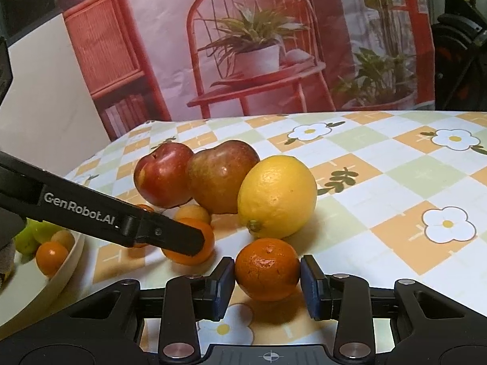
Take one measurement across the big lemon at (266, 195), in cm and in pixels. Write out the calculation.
Physical size ≈ 5.3 cm
Edge pixels: (238, 194), (316, 198)
Apparent size = √((316 − 238)² + (198 − 194)²) = 78 px
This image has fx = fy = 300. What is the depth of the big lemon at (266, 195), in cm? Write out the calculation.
Distance = focal length × physical size ÷ apparent size = 300 × 5.3 ÷ 78 = 20.4 cm
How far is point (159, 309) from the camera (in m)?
0.087
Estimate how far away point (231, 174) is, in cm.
23.0
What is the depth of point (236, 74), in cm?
86.6
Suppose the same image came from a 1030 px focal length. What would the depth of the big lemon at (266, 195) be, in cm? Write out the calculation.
Distance = focal length × physical size ÷ apparent size = 1030 × 5.3 ÷ 78 = 70.0 cm
